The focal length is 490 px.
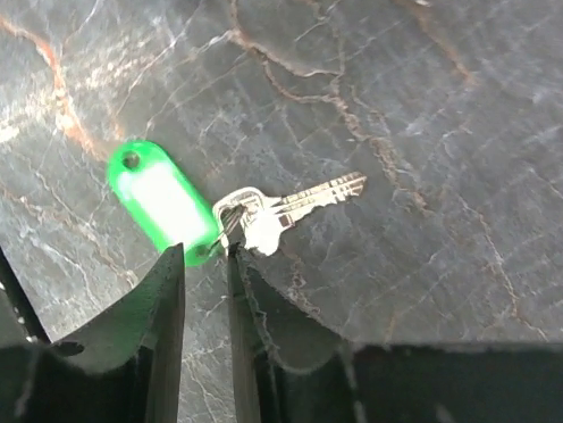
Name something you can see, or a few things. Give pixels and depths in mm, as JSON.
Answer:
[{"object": "green key", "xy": [164, 199], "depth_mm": 159}]

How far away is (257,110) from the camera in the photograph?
16.8 cm

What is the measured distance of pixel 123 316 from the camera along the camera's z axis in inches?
3.48

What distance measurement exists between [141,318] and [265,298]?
2.7 cm

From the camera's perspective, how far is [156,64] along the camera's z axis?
0.534 ft

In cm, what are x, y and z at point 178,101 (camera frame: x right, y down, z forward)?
(-3.6, -3.8, 16.5)

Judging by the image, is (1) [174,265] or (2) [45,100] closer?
(1) [174,265]

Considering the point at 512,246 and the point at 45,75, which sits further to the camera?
the point at 512,246

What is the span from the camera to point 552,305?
186 mm

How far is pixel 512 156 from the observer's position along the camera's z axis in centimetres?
17.8

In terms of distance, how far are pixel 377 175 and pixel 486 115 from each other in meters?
0.04

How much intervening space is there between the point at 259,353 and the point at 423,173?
12.0cm

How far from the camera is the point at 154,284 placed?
0.11 metres

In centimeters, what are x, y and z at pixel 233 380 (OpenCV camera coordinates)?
(-0.5, 1.8, 5.3)

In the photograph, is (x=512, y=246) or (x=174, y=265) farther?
(x=512, y=246)

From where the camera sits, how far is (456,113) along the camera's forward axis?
17.4 centimetres

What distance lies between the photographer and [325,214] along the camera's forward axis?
0.573 feet

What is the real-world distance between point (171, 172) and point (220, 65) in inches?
1.58
